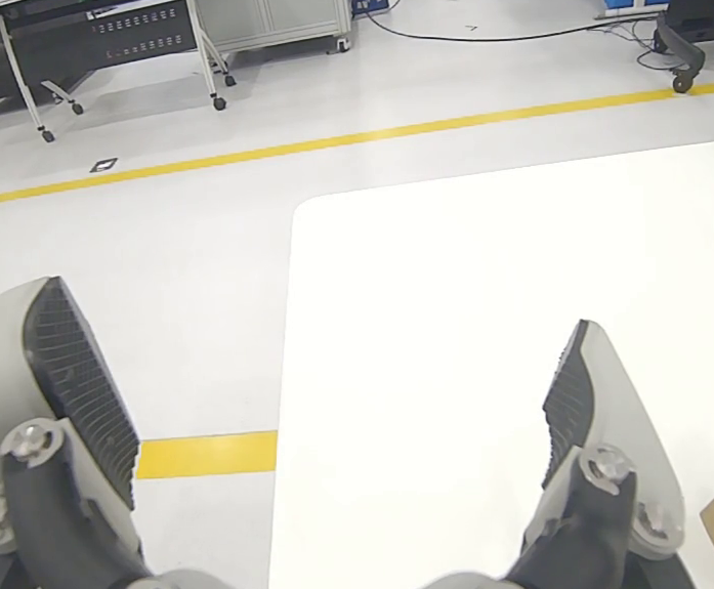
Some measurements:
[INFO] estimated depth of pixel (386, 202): 48.2 cm
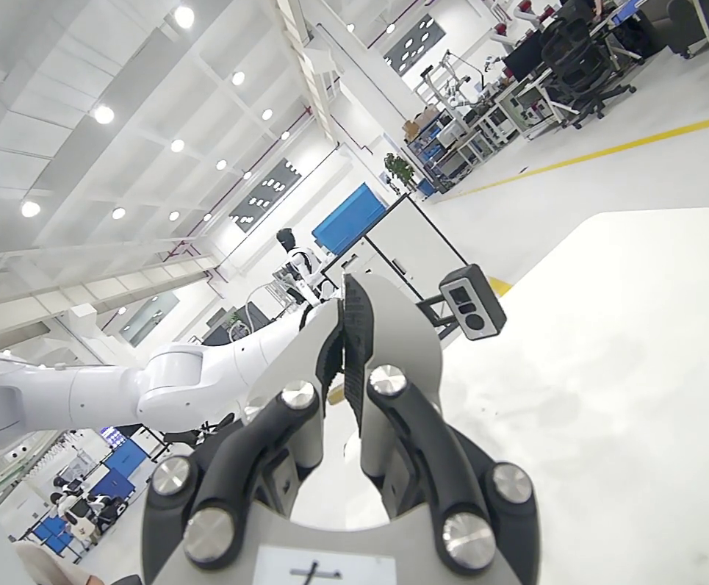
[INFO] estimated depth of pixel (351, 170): 636.2 cm
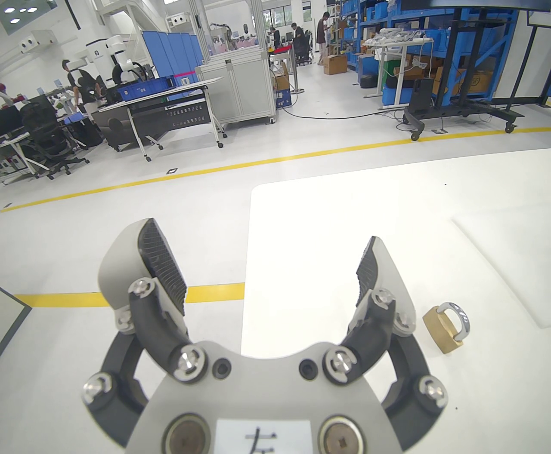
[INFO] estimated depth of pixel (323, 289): 29.8 cm
